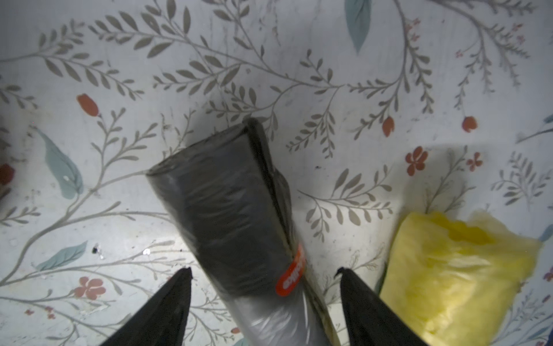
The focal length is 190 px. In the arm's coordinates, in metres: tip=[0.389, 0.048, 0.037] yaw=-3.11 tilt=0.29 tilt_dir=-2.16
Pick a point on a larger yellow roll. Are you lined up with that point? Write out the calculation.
Larger yellow roll: pixel (459, 267)
Spot straight below the gripper: (269, 280)
Offset right in the image ≈ 0.093 m
Offset up in the image ≈ 0.005 m
Image right, in the arm's axes = (cos(yaw), sin(yaw)) = (cos(-3.11), sin(-3.11)) = (-1.000, -0.032)
Image up, in the arm's axes = (-sin(yaw), cos(yaw)) = (0.032, -1.000)
Move = offset right × image right + offset up × image up = 0.093 × (-1.000, -0.032) + 0.005 × (0.032, -1.000) = (-0.093, -0.008) m
Goal = tip + move = (0.389, 0.048) + (-0.093, -0.008) = (0.296, 0.040) m
Distance to move = √((-0.093)² + (-0.008)²) = 0.093 m
Lined up (within 0.02 m)? 0.093 ≥ 0.02, so no
